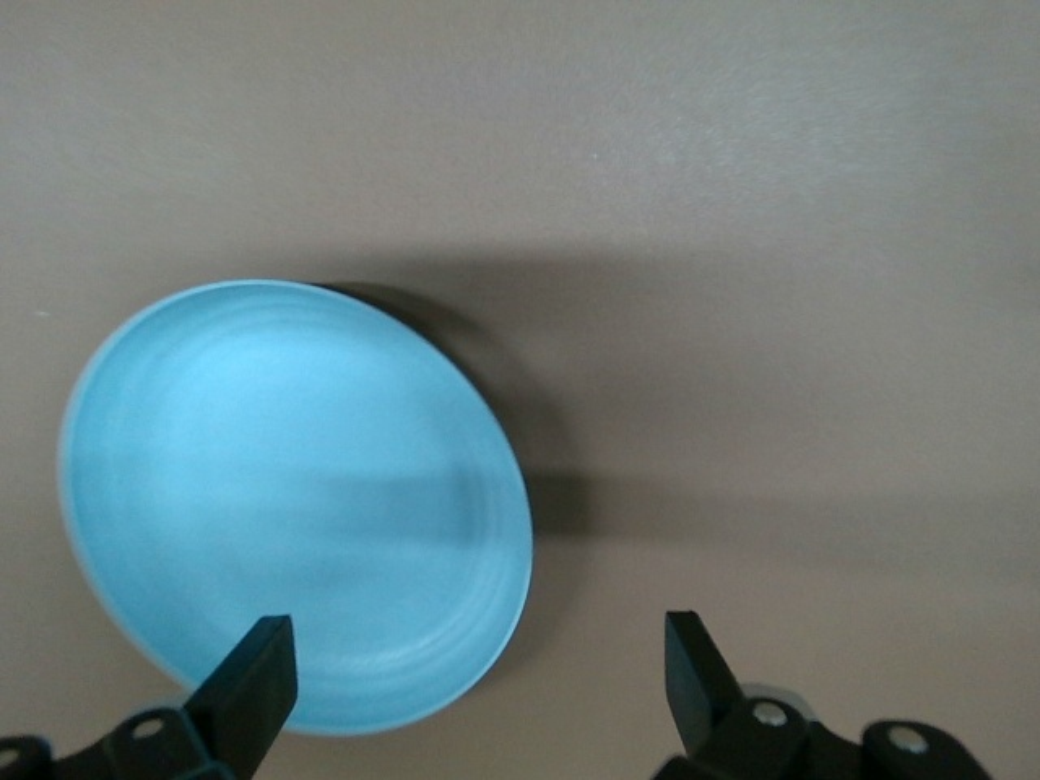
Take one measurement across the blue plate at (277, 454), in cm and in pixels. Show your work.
Physical size ≈ 20.9 cm
Edges: (69, 407), (524, 597)
Size in the image = √((524 - 69)² + (597 - 407)²) = 493 px
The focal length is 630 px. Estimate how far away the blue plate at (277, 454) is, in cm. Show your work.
Distance from the camera = focal length × physical size / size in the image = 630 × 20.9 / 493 = 26.7 cm
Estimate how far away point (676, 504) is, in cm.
25.3
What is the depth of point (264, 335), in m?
0.26
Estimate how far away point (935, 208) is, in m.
0.21
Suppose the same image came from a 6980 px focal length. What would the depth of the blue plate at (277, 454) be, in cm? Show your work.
Distance from the camera = focal length × physical size / size in the image = 6980 × 20.9 / 493 = 295.9 cm
